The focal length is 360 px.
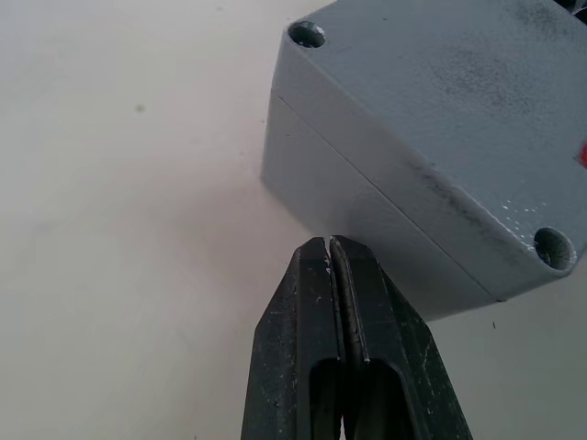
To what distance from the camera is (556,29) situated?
0.09 metres

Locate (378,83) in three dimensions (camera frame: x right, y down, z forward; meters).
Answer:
(0.017, -0.027, 0.072)

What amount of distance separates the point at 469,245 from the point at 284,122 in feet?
0.16

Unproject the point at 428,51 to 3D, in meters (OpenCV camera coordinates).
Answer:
(0.030, -0.038, 0.081)

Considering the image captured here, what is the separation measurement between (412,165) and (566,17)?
7.5cm

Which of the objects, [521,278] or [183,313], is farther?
[183,313]

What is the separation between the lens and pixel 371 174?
7.6cm

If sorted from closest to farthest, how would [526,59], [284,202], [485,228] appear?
[485,228] < [526,59] < [284,202]

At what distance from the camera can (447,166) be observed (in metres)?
0.07

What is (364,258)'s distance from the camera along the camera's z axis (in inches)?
3.00

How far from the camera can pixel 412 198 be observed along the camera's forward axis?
0.237 ft

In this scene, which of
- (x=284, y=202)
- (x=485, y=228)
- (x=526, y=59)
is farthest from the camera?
(x=284, y=202)

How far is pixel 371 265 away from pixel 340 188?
0.068ft

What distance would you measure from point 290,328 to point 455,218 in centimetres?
3.7

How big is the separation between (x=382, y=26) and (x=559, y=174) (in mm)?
49

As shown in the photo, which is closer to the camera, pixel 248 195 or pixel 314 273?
pixel 314 273

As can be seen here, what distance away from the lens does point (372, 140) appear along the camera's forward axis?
7.1 cm

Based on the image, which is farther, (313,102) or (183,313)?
(183,313)

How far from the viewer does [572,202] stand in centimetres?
6.8

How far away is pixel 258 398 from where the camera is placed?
5.5 cm

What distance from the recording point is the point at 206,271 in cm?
10.4

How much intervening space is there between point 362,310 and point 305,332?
0.01 metres

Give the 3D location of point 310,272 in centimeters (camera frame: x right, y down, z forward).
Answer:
(0.3, 1.1, 7.3)
